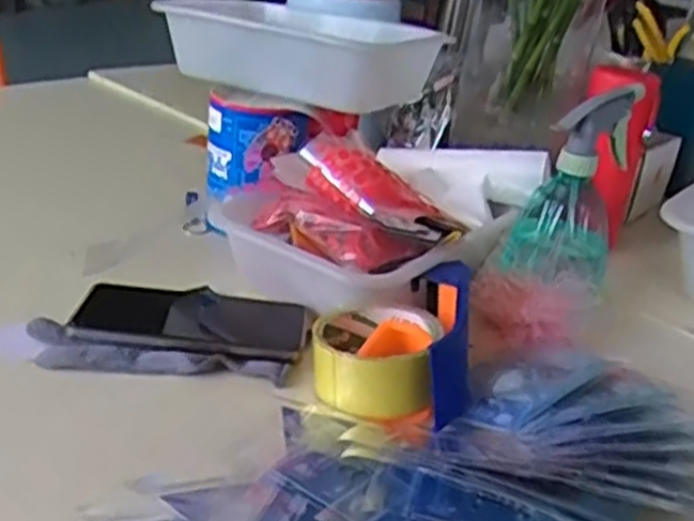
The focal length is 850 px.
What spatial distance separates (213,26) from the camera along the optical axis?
762mm

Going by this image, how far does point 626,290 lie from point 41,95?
760mm

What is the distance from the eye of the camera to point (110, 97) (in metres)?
1.07

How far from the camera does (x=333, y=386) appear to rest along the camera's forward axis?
54.9 centimetres

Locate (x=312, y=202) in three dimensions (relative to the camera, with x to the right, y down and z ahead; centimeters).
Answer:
(-2.7, -4.5, 66.1)

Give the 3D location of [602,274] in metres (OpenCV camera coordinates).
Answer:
(0.219, 0.012, 0.728)

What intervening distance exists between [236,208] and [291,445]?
0.907 ft

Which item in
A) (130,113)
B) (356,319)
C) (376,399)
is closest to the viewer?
(376,399)

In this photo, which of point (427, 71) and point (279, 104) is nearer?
point (279, 104)

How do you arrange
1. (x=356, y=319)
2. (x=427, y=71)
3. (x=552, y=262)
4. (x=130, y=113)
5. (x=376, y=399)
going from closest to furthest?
(x=376, y=399)
(x=356, y=319)
(x=552, y=262)
(x=427, y=71)
(x=130, y=113)

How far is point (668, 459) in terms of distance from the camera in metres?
0.49

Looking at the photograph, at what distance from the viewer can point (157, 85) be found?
1.20 m

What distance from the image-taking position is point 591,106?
2.075 ft

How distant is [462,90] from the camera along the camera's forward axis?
0.86m

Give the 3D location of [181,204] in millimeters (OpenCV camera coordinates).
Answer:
(-167, -56, 849)

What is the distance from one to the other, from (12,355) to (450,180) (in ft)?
1.30

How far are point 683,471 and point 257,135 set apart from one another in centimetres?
43.4

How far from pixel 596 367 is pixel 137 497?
0.35 metres

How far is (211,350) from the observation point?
58.5 cm

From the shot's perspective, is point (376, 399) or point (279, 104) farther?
point (279, 104)

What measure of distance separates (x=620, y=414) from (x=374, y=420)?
0.16 metres

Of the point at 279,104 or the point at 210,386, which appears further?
the point at 279,104

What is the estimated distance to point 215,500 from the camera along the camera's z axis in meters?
0.42
